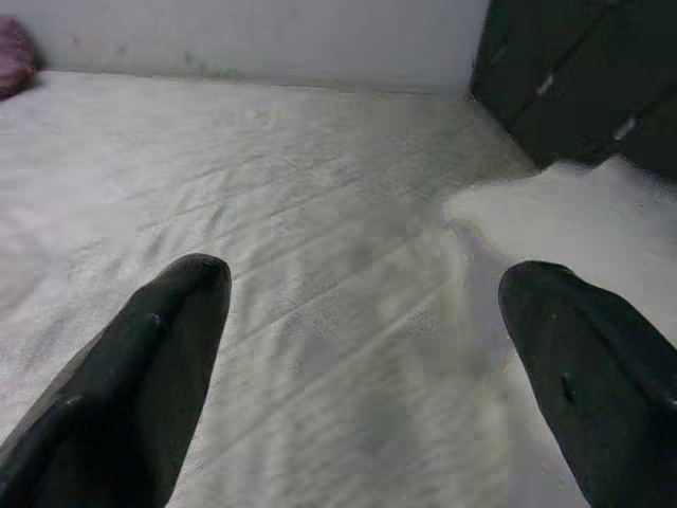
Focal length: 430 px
what's the real distance pixel x=455, y=363 to pixel x=126, y=151
Round it. Tell me briefly.
roughly 75 centimeters

How much further from the camera does pixel x=163, y=111 appear to be than pixel x=373, y=279? Round it. Tell me briefly.
About 42 centimeters.

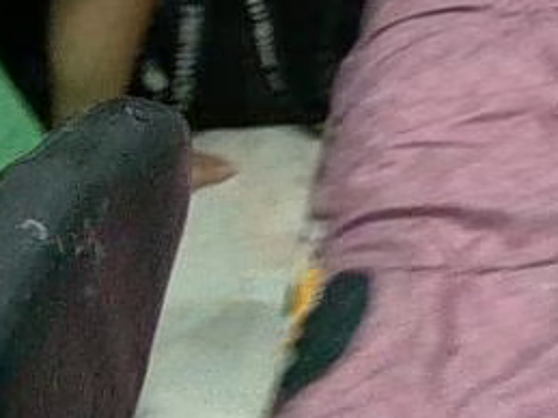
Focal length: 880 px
what's the real distance pixel x=285, y=369 to pixel x=503, y=121
Round it. Tell me briefly.
roughly 23 centimeters

How much further from the camera does pixel x=268, y=233 appear to be than pixel x=503, y=121? Round it. Tell me briefly.
About 53 centimeters.

